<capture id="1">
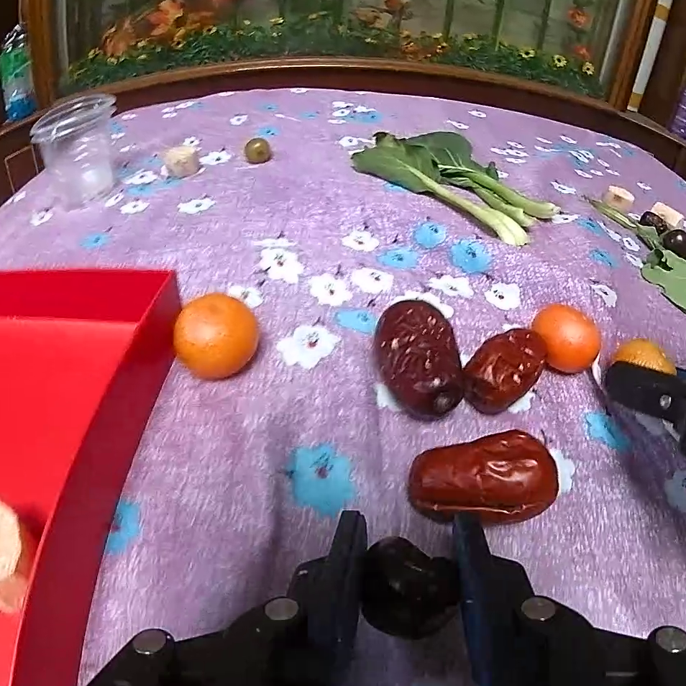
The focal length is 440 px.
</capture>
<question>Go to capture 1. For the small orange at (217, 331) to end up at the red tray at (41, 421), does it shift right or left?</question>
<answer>left</answer>
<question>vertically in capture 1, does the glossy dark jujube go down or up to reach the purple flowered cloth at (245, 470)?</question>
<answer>down</answer>
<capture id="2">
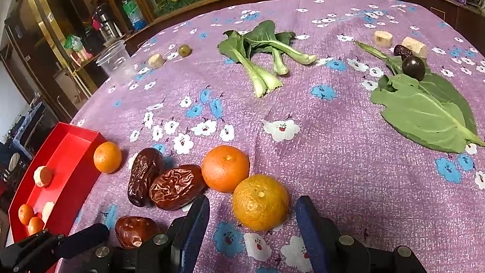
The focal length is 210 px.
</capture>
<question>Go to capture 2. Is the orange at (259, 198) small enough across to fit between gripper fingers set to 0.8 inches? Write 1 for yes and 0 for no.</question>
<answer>0</answer>
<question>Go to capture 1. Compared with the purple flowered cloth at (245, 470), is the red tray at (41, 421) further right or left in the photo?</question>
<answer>left</answer>
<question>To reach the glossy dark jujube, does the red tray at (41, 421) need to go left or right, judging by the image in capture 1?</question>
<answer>right</answer>
